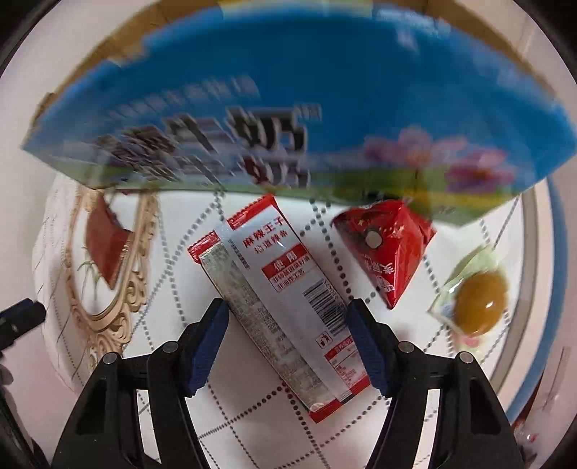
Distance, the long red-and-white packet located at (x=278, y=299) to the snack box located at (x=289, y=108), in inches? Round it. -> 4 inches.
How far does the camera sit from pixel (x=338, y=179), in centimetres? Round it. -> 11 centimetres.
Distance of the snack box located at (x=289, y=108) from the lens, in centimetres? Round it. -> 7 centimetres.
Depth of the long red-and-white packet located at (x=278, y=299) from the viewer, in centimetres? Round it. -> 12 centimetres.
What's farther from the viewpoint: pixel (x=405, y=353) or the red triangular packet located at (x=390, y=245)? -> The red triangular packet located at (x=390, y=245).
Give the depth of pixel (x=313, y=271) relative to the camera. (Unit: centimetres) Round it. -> 13 centimetres.
